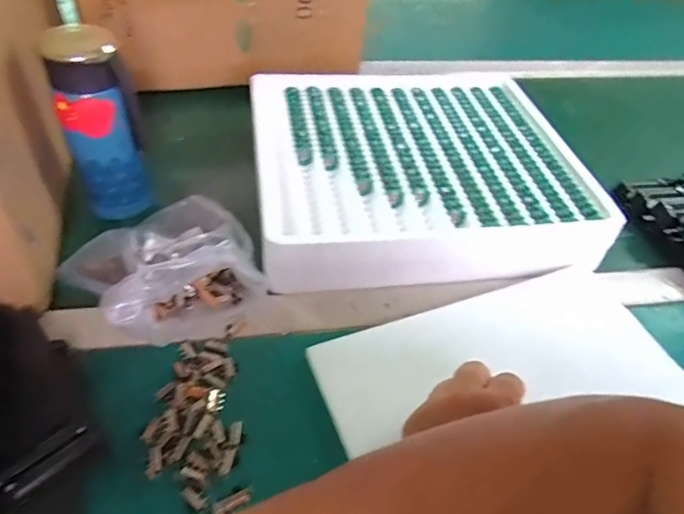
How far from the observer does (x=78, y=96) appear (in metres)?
0.417

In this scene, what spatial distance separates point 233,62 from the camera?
63.5cm

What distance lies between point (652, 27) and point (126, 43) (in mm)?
904

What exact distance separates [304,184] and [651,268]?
347 millimetres

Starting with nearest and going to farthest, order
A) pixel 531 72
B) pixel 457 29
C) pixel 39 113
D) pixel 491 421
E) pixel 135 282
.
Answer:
pixel 491 421 < pixel 135 282 < pixel 39 113 < pixel 531 72 < pixel 457 29

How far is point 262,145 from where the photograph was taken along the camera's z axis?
1.617 feet

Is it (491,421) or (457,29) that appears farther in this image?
(457,29)

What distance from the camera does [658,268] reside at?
497mm

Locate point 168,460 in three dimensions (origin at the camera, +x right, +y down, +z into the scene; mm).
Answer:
(-112, 132, 327)

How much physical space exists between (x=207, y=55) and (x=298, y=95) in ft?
0.448

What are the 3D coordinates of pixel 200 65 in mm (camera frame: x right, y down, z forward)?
(-175, -238, 628)

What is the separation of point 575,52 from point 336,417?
0.937m

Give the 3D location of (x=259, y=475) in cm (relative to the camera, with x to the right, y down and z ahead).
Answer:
(-5.4, 14.2, 32.9)

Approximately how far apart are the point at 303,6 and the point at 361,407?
492mm

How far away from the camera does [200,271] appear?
0.383 meters

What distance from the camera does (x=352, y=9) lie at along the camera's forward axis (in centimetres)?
64.9

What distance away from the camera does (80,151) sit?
0.454 metres

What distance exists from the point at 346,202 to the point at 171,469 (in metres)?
0.266

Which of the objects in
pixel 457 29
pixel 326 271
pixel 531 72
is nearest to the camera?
pixel 326 271

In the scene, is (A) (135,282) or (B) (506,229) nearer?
(A) (135,282)

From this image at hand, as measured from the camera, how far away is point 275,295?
0.427 m

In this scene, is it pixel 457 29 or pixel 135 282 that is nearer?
pixel 135 282

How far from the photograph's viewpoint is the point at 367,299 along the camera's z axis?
44.2cm
